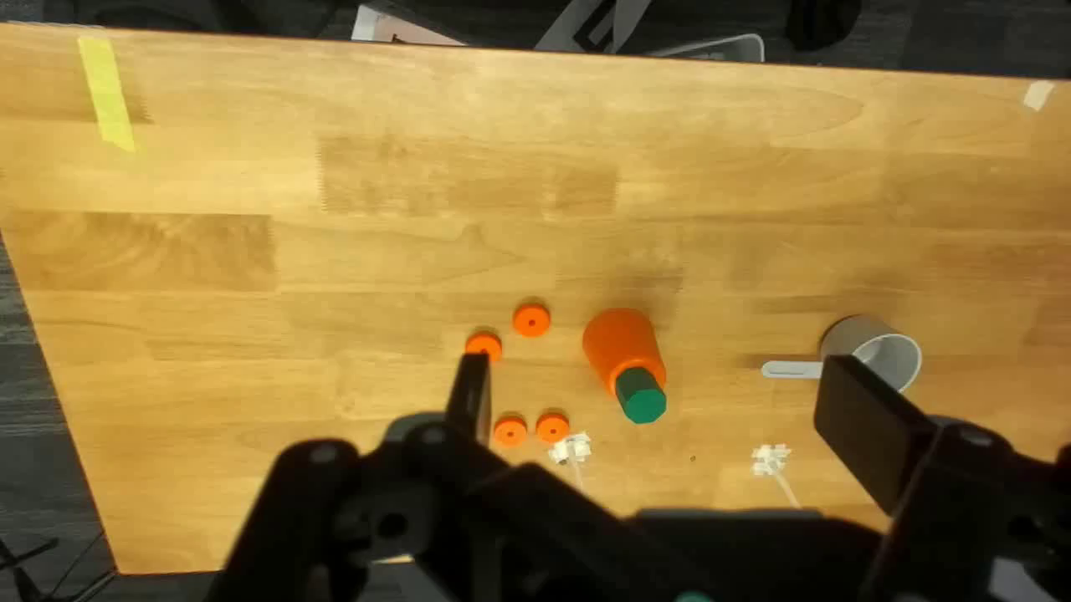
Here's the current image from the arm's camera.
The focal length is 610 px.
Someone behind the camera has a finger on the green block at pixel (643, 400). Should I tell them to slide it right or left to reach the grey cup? Right.
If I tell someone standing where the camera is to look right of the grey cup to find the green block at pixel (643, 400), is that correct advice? No.
